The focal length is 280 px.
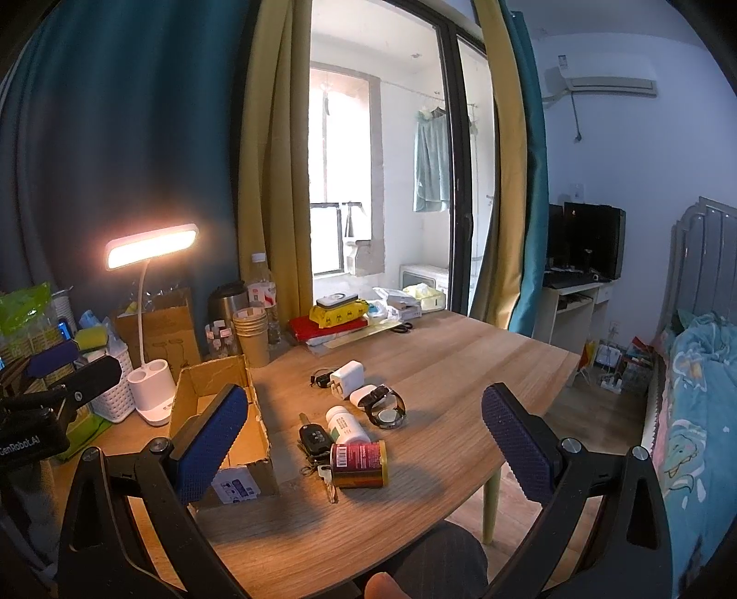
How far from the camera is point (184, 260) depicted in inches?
20.36

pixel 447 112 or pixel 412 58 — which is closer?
pixel 447 112

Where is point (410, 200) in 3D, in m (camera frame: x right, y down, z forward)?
(0.457, -0.996, 2.656)

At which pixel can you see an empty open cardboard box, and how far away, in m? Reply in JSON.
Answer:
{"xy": [250, 435], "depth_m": 0.365}

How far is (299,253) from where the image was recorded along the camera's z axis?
2.251ft

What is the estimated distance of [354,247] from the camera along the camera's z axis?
8.359 feet

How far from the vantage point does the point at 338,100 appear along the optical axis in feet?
6.839

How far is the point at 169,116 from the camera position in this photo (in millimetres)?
404

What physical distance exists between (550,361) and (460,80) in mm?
1302

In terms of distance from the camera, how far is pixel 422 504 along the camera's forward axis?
25.7cm

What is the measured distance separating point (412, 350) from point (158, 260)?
0.589 metres

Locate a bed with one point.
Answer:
(690, 414)

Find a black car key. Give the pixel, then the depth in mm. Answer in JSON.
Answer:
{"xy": [312, 437], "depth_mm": 352}

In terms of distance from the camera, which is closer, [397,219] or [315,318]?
[315,318]

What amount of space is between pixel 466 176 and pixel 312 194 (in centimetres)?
156.4

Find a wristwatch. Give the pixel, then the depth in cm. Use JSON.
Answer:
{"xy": [387, 406], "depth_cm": 44.0}

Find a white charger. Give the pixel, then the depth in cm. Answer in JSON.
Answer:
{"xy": [345, 373], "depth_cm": 46.1}

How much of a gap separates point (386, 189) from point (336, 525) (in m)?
2.621

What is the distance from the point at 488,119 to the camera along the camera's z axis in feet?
5.331

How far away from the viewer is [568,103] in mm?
1333

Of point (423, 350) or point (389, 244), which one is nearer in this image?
point (423, 350)

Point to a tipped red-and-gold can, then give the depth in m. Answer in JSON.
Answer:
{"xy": [362, 462], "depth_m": 0.272}

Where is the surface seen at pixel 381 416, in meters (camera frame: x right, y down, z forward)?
(0.026, 0.174, 0.407)
